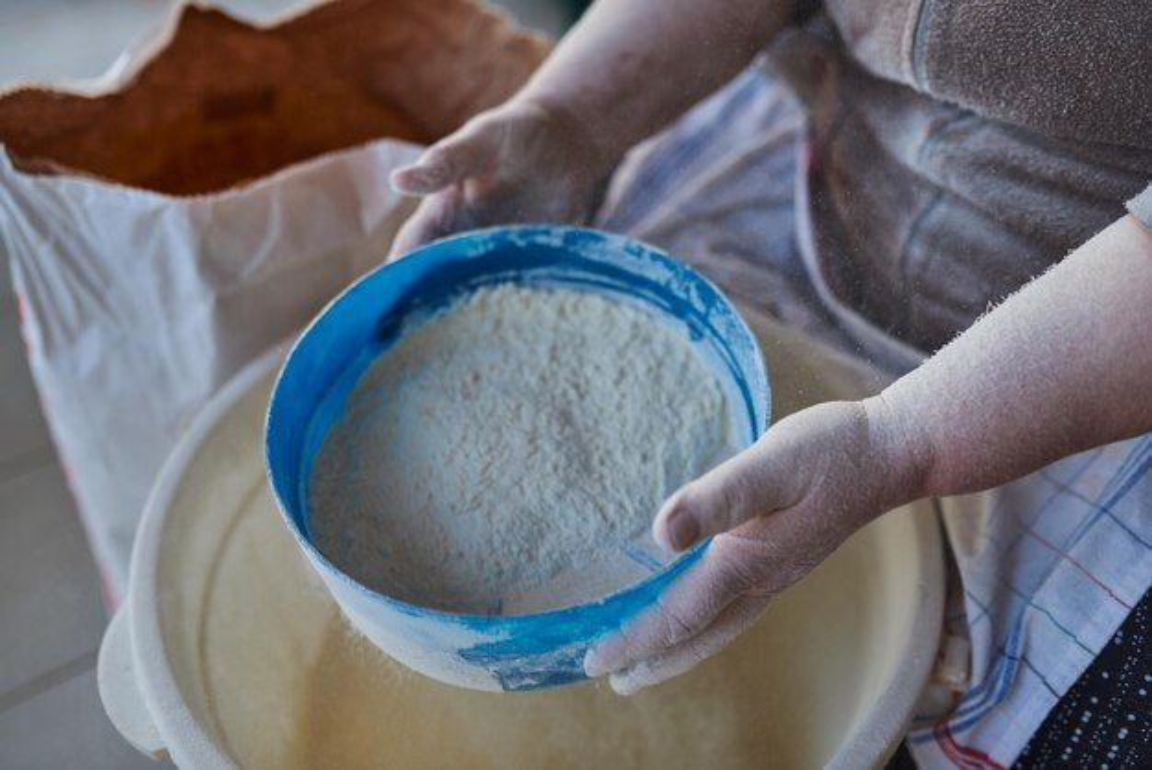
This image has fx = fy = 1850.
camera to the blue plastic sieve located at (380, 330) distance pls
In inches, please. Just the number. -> 38.1
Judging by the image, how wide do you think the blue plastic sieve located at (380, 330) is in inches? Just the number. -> 9.3
